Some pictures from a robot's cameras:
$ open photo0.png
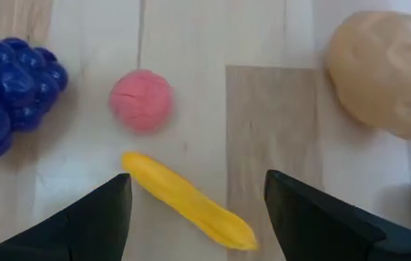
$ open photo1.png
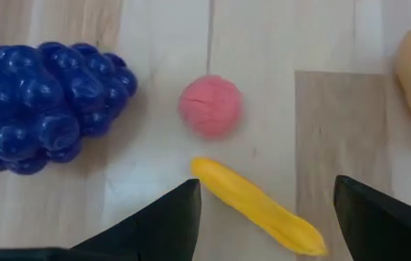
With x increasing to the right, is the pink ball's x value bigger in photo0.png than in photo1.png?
No

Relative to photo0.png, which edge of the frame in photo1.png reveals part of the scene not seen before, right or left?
Left

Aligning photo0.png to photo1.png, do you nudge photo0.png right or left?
Right

